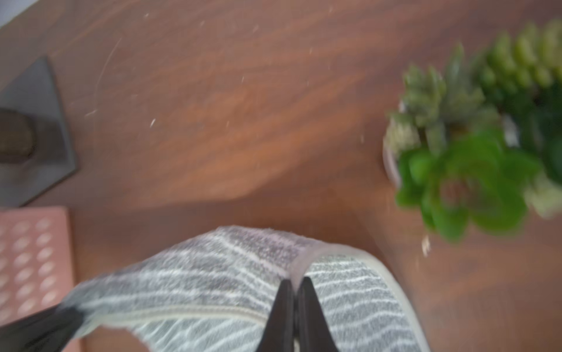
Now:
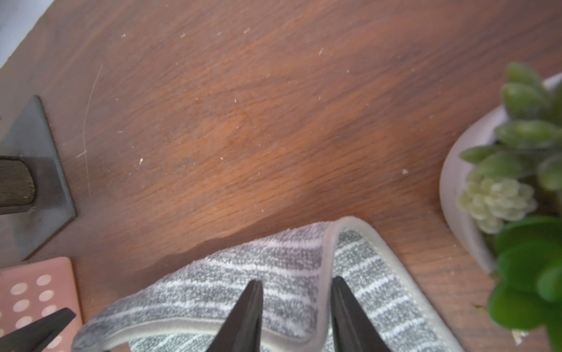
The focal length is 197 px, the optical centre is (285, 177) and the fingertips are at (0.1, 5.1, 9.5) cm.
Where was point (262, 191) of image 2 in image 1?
[260, 151]
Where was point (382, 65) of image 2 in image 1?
[351, 66]
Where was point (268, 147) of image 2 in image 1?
[266, 117]
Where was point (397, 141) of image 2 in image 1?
[358, 118]
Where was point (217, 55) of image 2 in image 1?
[230, 43]
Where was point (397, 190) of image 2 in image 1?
[356, 151]
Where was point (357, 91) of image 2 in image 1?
[334, 81]
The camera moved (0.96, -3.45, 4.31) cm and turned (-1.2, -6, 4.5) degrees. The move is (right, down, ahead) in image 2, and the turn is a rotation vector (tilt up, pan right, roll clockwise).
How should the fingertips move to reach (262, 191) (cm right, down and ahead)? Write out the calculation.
Same point in image 1: (260, 151)
Lens distortion: small, but non-square pixels can throw off triangulation
Depth: about 14.0 cm
Right of the camera = (x - centre x) * depth / focal length = (262 - 285) * 14.0 / 197 = -1.6 cm
Down from the camera = (y - centre y) * depth / focal length = (191 - 177) * 14.0 / 197 = 1.0 cm
Offset = (right, down, depth) - fingertips = (-1.6, 1.0, 14.0) - (0.1, 5.1, 9.5) = (-1.7, -4.1, 4.5) cm
Is that point where the fingertips would close? no
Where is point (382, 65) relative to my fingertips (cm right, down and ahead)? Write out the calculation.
Same point in image 1: (351, 66)
Lens distortion: small, but non-square pixels can throw off triangulation
Depth: about 11.2 cm
Right of the camera: about 5.5 cm
Down from the camera: about -5.9 cm
Offset = (right, down, depth) - fingertips = (5.5, -5.9, 11.2) - (0.1, 5.1, 9.5) = (5.4, -11.0, 1.7) cm
Is that point where the fingertips would close? no
